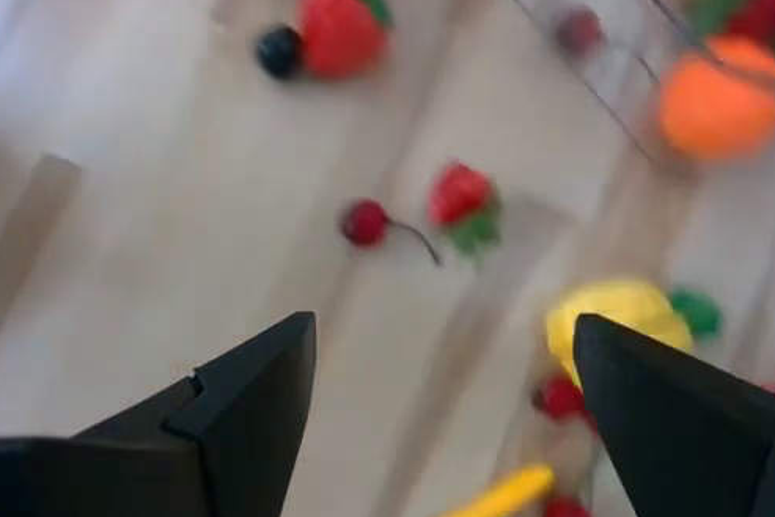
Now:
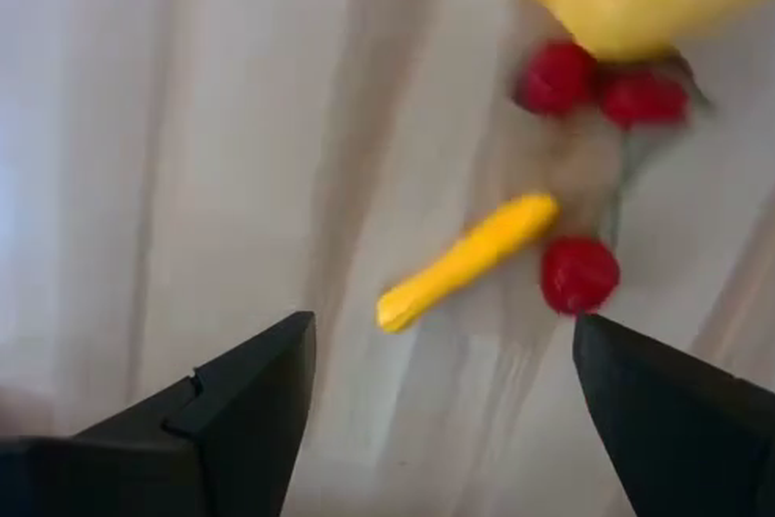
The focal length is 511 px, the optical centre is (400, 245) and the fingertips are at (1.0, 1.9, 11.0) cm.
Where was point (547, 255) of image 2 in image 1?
[549, 512]
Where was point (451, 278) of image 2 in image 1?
out of view
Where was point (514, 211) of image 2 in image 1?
[525, 475]
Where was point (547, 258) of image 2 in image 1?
[547, 513]
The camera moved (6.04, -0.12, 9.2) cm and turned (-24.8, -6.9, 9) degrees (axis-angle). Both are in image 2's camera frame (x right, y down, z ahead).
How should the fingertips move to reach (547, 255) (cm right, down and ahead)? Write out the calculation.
Match in image 1: (549, 512)
Lens distortion: small
Without the rotation = (549, 512) rotated by (24.8, 6.9, -9) degrees = (620, 248)
Parallax in x = 620 - 547 = 73 px
Pixels from centre = 620 - 400 = 220 px
Depth = (focal length · move right - pixels from centre · move ahead) / parallax = (511 · 6.04 - 220 · 9.2) / 73 = (3086.44 - 2024) / 73 = 1062.44 / 73 = 14.6 cm
Right of the camera = (x - centre x) · depth / focal length = (547 - 400) · 14.6 / 511 = 4.2 cm
Down from the camera = (y - centre y) · depth / focal length = (255 - 245) · 14.6 / 511 = 0.3 cm
Offset = (right, down, depth) - fingertips = (4.2, 0.3, 14.6) - (1.0, 1.9, 11.0) = (3.2, -1.6, 3.6) cm
Is that point where the fingertips would close? no
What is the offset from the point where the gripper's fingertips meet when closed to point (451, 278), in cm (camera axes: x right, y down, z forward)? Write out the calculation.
Match in image 1: out of view, so can't triangulate
Estimated depth ≈ 15.6 cm
Right of the camera = (x - centre x) · depth / focal length = (451 - 400) · 15.6 / 511 = 1.6 cm
Down from the camera = (y - centre y) · depth / focal length = (278 - 245) · 15.6 / 511 = 1.0 cm
Offset = (right, down, depth) - fingertips = (1.6, 1.0, 15.6) - (1.0, 1.9, 11.0) = (0.6, -0.9, 4.6) cm
Is that point where the fingertips would close? no
